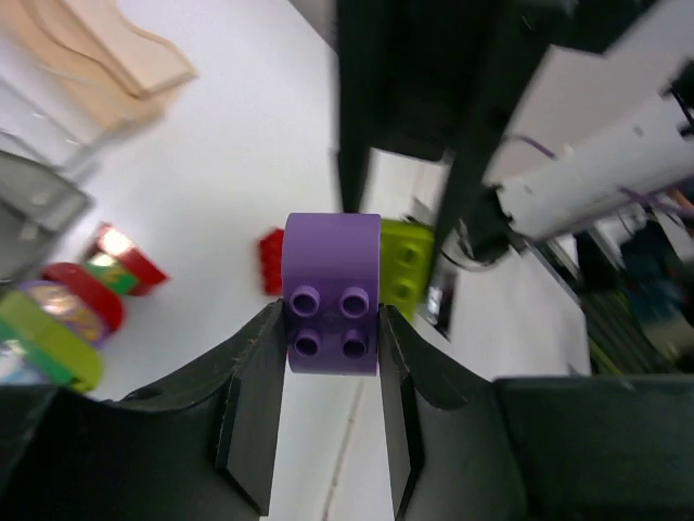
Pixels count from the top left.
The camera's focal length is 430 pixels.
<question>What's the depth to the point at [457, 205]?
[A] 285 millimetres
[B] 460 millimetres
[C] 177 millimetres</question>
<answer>[C]</answer>
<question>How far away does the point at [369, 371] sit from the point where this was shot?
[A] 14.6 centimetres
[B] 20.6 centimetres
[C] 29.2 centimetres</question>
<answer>[A]</answer>
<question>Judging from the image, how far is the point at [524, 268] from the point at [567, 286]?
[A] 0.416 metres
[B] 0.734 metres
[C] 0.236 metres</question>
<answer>[C]</answer>
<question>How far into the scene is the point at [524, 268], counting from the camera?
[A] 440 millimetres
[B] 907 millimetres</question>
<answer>[B]</answer>
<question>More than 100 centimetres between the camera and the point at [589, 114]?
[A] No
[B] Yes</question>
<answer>[A]</answer>
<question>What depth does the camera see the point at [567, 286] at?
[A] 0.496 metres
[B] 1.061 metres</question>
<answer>[B]</answer>
